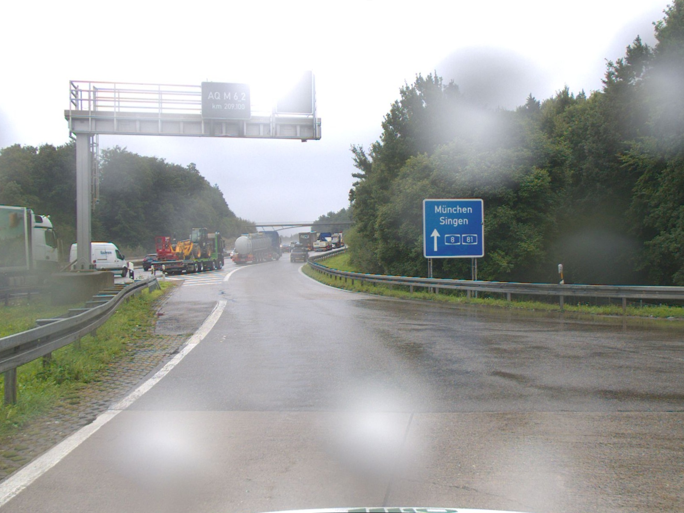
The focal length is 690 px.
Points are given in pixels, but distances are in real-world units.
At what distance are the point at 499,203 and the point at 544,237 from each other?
2696mm

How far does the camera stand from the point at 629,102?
131ft

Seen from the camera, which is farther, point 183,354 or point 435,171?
point 435,171

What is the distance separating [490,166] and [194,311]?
17822 mm

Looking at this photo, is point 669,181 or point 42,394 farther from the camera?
point 669,181

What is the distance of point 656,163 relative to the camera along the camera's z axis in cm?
3503

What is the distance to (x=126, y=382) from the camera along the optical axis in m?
8.50

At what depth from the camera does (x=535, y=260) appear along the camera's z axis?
104ft

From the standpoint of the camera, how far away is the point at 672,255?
114 ft

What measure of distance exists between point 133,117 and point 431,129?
20171mm

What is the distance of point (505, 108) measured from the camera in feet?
108

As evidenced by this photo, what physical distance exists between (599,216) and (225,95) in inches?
948

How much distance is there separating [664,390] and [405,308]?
2010 cm

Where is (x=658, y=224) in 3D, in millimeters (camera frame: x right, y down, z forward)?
(15015, -1441, 32193)

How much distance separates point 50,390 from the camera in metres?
7.50

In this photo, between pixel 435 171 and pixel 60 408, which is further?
pixel 435 171

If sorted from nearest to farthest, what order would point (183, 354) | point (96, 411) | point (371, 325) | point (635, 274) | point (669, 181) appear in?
point (96, 411) → point (183, 354) → point (371, 325) → point (669, 181) → point (635, 274)

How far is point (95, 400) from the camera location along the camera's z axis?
737 cm

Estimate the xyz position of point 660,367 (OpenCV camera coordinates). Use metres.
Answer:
(4.40, 1.46, 9.40)

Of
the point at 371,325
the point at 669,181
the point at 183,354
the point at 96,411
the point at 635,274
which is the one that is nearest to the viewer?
the point at 96,411

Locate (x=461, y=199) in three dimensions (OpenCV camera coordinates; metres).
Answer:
(5.61, -2.54, 32.31)

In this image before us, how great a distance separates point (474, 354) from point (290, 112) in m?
16.6

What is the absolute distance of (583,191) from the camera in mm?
45253
